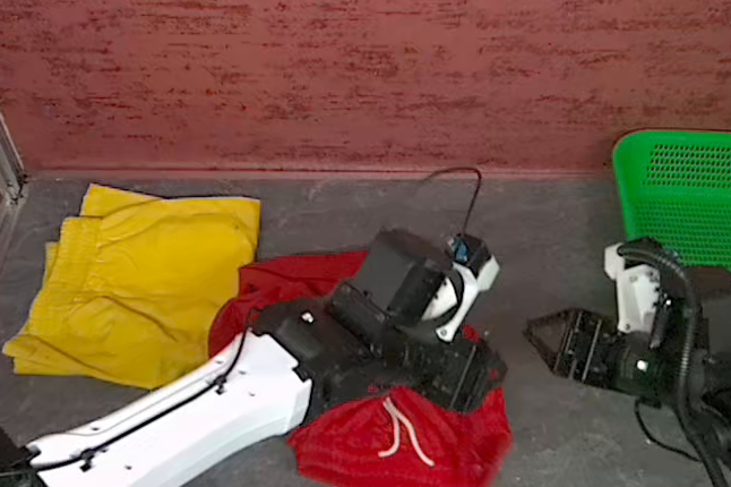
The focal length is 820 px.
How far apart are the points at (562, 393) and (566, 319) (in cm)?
27.5
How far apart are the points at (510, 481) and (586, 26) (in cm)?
58.4
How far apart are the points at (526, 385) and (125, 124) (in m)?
0.682
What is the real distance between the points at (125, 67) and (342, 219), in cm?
36.4
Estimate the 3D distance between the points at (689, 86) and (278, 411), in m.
0.852
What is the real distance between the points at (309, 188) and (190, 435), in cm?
74.8
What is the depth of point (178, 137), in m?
1.222
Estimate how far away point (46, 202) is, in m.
1.206
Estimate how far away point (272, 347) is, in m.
0.570
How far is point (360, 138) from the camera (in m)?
1.209
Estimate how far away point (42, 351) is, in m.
1.015
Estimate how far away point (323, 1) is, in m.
1.036
